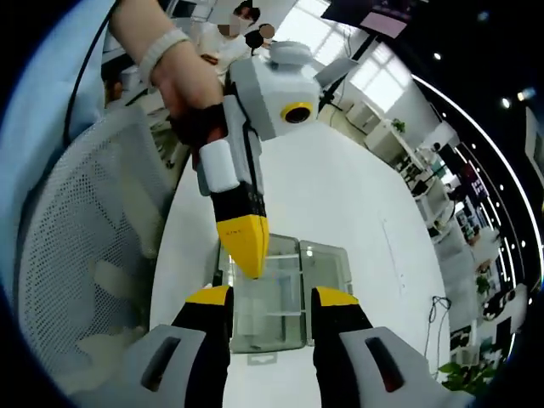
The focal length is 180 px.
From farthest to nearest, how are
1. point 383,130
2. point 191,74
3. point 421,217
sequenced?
point 383,130
point 421,217
point 191,74

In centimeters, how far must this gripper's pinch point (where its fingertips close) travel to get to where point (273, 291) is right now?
13.7

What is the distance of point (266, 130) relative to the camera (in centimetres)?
15.3

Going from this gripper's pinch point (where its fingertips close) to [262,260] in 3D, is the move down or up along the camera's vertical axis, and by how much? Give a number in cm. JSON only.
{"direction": "up", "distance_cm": 2.5}

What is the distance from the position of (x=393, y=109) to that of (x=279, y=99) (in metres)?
5.710

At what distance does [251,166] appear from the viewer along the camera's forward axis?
0.150 metres

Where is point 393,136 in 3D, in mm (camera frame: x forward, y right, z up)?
(2833, 2458, 1450)

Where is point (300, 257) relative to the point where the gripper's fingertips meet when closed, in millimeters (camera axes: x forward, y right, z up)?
(129, 36, -10)

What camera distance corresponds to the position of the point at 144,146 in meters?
0.175

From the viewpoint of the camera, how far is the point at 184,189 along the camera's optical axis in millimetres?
274

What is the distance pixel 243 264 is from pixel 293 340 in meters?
0.158

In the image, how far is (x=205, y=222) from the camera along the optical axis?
26.4 centimetres

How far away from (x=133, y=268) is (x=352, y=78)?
5246 millimetres

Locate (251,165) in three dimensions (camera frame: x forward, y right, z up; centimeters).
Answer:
(15.0, -1.9, 3.6)

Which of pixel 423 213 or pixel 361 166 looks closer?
pixel 361 166

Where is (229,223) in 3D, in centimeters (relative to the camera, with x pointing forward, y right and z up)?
(11.3, -2.8, -1.0)

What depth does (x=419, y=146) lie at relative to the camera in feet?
13.625

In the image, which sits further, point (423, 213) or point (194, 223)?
point (423, 213)

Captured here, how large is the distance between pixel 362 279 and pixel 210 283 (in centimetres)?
31.0

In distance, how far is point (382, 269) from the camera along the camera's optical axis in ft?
1.261

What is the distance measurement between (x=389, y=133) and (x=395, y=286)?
11.707 feet

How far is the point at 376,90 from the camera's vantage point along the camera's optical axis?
3.505 m

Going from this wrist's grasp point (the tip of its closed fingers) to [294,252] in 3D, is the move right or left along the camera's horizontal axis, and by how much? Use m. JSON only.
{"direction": "right", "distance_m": 0.028}

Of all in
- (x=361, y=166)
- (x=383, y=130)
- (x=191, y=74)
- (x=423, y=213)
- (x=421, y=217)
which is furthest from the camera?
(x=383, y=130)

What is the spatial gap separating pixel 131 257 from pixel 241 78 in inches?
9.82

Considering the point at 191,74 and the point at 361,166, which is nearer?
the point at 191,74

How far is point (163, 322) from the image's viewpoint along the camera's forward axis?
159mm
